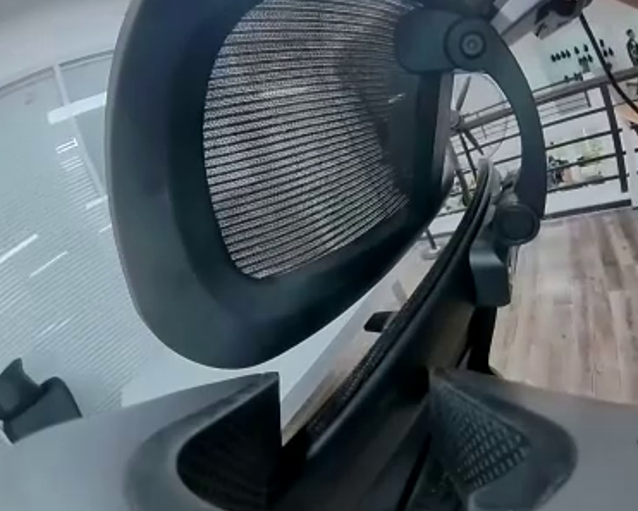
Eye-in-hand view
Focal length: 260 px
what depth is the spot at pixel x=521, y=288 at
Use inches. 47.2 in
what depth is the spot at pixel x=551, y=295 at
Use inches. 40.4 in
what depth is the spot at pixel x=564, y=233 at
Use inches. 51.2 in
what depth is the spot at pixel x=583, y=312 at
Use inches. 32.3 in
what depth is the spot at pixel x=420, y=174 at
Use inches. 8.0 in
what depth is the spot at pixel x=506, y=341 at
Use inches. 39.5 in
What's the as-the-crow-flies distance from the spot at pixel x=551, y=295 to the spot at pixel x=564, y=233? Use inches. 25.9 in
